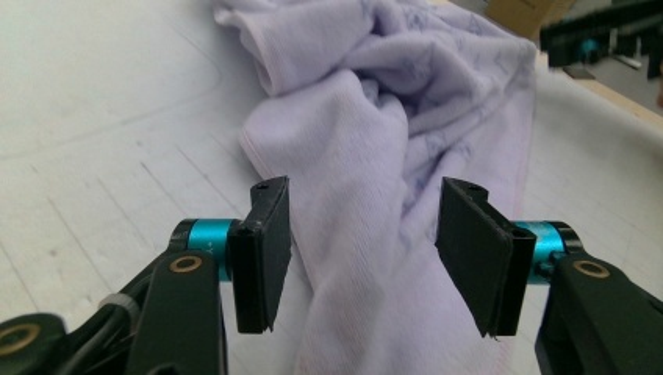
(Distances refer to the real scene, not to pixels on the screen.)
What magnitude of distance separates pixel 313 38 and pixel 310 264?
129mm

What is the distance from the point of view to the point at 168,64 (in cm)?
22.3

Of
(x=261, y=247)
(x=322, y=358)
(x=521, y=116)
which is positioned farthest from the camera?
(x=521, y=116)

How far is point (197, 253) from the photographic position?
7.0 centimetres

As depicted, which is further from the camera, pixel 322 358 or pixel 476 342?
pixel 476 342

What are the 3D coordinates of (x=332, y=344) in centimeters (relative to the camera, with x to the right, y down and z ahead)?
(0.0, 5.7, 12.2)

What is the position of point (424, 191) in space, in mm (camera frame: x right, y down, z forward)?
(54, 2, 197)

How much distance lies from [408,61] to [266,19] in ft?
0.28

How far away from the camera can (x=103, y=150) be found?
0.17m

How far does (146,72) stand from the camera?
0.21m

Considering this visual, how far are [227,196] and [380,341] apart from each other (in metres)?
0.10

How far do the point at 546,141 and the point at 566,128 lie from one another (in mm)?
43

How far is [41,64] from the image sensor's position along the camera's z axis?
0.640 feet

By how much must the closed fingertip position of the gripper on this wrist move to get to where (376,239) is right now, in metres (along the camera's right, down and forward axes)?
(0.008, 0.013, 0.020)

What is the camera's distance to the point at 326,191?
0.15 metres

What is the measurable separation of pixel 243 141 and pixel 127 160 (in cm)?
5.7

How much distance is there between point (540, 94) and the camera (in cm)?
33.1

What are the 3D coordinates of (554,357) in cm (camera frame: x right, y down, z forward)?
(4.4, 3.4, 6.7)

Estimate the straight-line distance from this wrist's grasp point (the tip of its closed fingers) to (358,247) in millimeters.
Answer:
24

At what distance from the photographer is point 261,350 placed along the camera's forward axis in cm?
12.6

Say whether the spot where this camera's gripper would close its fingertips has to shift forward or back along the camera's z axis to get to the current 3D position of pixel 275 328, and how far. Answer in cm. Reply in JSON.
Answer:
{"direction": "forward", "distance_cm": 1.9}

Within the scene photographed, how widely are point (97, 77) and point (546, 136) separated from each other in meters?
0.33

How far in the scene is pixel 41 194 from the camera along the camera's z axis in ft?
0.47

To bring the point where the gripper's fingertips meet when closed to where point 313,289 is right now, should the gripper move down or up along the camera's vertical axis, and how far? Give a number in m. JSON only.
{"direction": "down", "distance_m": 0.035}

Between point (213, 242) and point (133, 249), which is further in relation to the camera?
point (133, 249)

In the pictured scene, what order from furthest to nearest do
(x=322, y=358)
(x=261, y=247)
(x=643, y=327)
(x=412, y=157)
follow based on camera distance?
(x=412, y=157) → (x=322, y=358) → (x=261, y=247) → (x=643, y=327)

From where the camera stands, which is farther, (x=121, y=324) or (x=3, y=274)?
(x=3, y=274)
